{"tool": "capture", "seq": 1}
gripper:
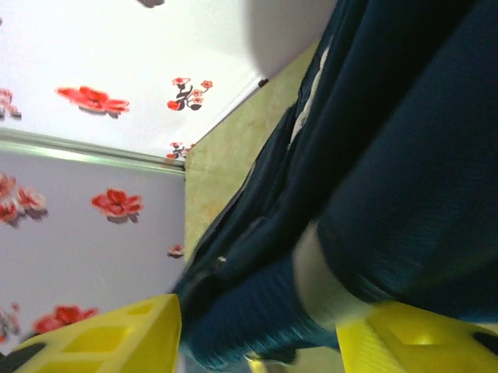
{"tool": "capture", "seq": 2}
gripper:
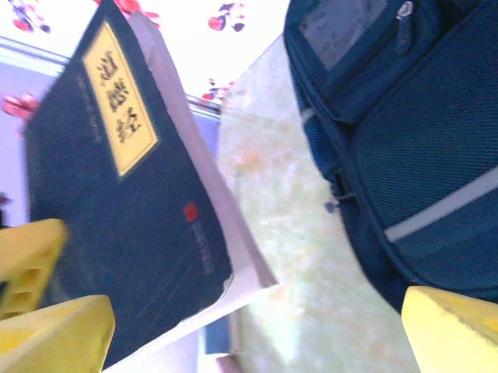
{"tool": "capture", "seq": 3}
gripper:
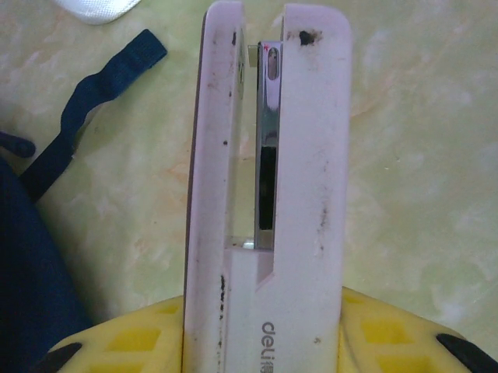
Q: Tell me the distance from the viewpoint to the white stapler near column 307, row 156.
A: roughly 66 millimetres
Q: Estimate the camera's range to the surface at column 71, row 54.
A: roughly 223 millimetres
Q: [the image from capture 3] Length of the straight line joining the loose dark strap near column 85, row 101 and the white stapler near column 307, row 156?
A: roughly 185 millimetres
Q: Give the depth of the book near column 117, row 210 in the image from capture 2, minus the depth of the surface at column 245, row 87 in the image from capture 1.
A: -394 millimetres
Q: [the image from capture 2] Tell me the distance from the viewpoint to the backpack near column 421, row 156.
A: roughly 206 millimetres
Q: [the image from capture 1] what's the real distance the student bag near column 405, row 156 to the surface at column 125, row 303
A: roughly 758 millimetres
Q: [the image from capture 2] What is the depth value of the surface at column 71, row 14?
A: roughly 509 millimetres
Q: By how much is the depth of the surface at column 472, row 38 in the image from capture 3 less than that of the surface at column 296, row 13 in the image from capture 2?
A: 200 millimetres
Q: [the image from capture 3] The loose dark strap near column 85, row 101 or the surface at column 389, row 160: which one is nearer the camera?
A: the surface at column 389, row 160
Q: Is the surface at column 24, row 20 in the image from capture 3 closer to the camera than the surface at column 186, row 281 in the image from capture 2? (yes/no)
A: no
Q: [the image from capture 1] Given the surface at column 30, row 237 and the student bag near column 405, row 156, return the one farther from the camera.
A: the surface at column 30, row 237
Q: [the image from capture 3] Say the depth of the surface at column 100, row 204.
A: roughly 202 millimetres
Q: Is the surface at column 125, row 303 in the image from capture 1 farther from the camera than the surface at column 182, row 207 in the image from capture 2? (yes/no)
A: yes
